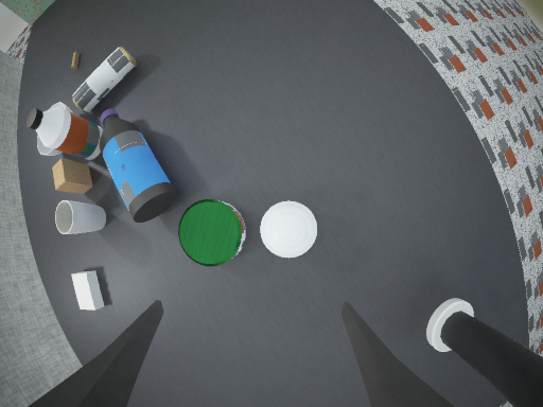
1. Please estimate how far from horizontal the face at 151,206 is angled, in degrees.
Approximately 89 degrees
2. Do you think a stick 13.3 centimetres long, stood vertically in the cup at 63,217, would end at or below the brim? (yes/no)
No
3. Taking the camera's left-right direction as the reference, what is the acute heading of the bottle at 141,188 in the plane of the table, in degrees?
Approximately 53 degrees
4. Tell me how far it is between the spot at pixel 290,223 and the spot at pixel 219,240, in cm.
Approximately 9.3 centimetres
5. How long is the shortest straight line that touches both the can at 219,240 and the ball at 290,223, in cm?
Approximately 2.3 centimetres
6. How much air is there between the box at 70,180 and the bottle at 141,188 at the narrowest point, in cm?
Approximately 7.1 centimetres
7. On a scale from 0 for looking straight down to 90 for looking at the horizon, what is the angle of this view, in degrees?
Approximately 6 degrees
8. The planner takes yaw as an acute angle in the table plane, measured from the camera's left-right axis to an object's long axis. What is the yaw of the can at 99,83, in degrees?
Approximately 39 degrees
